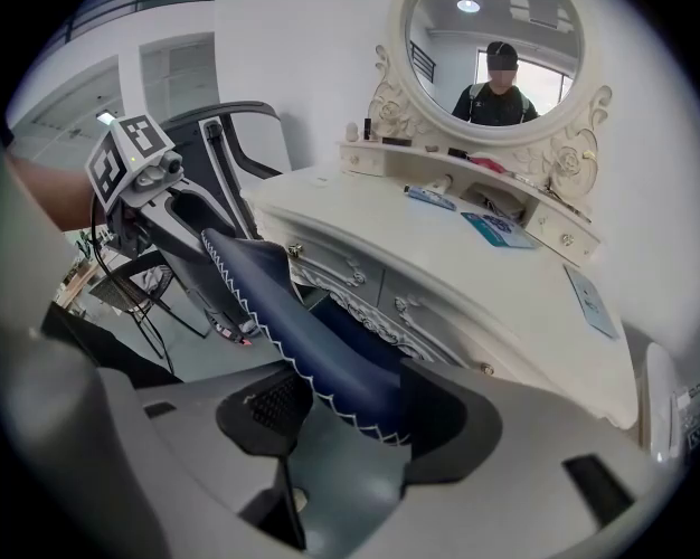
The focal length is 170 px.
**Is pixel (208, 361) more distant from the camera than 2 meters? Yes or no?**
no

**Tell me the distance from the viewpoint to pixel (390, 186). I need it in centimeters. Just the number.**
37.3

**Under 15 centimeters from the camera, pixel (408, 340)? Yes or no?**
no

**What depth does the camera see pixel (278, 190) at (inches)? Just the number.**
14.8

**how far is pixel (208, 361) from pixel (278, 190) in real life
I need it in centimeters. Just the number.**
103.4

